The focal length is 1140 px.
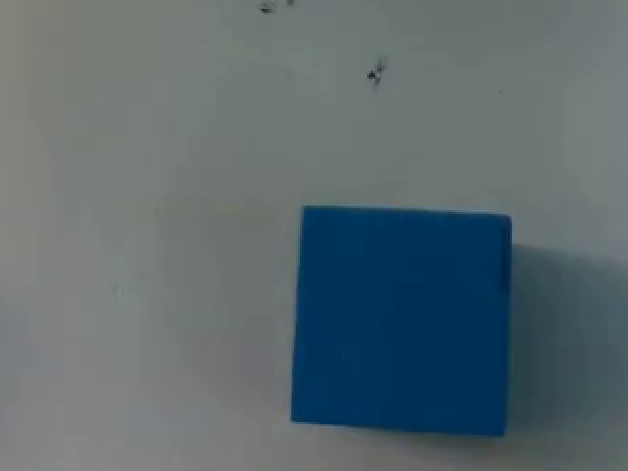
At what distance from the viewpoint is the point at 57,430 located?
319mm

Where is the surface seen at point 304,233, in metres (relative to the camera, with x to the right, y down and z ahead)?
(-0.002, 0.000, 0.267)

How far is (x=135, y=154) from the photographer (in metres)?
0.329

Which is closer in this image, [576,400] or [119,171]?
[576,400]

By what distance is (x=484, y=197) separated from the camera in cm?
31.2

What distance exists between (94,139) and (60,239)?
0.099 ft

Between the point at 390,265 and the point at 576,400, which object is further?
the point at 576,400

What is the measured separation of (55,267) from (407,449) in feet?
0.367

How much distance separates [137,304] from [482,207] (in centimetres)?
10.0

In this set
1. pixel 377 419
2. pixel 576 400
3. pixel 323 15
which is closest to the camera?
pixel 377 419

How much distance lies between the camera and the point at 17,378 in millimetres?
323

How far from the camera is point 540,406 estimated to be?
11.86 inches

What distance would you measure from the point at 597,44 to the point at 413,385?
0.118m

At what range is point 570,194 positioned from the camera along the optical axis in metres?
0.309

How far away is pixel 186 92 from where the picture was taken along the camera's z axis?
0.329 m

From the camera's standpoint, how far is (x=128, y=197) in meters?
0.327

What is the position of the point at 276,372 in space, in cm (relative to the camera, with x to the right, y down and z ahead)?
(-1.0, 3.8, 31.3)

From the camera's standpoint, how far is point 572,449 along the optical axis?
0.979 ft

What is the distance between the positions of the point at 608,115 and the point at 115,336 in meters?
0.149

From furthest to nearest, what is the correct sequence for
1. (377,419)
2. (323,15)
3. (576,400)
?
(323,15) > (576,400) > (377,419)

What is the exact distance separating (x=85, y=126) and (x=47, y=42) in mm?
28

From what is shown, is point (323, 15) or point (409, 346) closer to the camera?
point (409, 346)

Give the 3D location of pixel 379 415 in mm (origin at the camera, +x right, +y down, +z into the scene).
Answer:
(15, 41, 258)
